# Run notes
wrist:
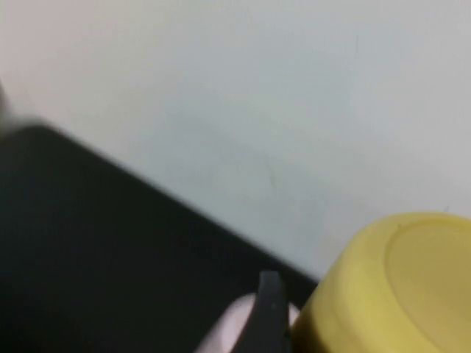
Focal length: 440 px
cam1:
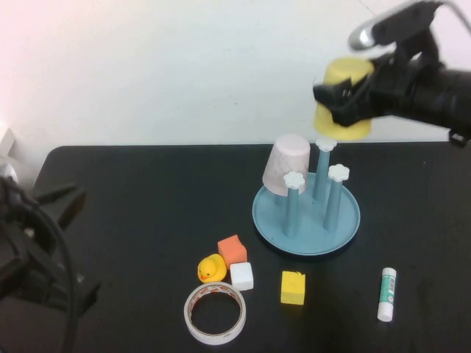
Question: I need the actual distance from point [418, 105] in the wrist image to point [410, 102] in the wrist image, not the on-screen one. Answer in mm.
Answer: 5 mm.

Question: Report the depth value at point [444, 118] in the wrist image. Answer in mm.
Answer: 303 mm.

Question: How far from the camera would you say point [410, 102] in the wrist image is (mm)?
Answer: 309 mm.

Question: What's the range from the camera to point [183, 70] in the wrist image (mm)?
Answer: 415 mm.

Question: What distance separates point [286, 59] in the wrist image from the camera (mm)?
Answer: 344 mm.

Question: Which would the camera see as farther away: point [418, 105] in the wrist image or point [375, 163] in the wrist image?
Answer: Point [375, 163] in the wrist image.

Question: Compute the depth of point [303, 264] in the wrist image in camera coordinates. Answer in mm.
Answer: 469 mm.

